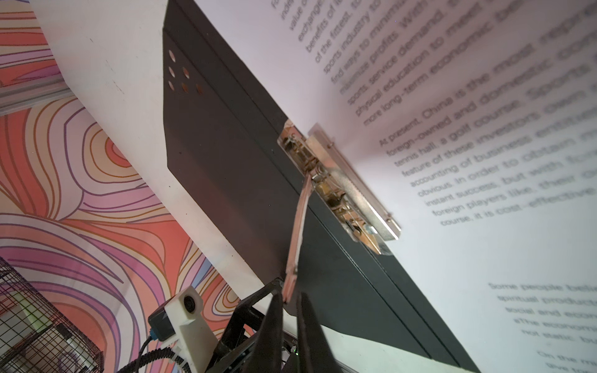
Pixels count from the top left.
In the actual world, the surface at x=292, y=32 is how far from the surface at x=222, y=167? 144 mm.
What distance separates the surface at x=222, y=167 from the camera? 212 mm.
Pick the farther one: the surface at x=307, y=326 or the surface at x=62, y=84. The surface at x=62, y=84.
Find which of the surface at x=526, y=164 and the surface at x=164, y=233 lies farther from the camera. The surface at x=164, y=233.
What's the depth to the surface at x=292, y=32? 95 mm.
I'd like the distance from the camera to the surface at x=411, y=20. 68 mm.
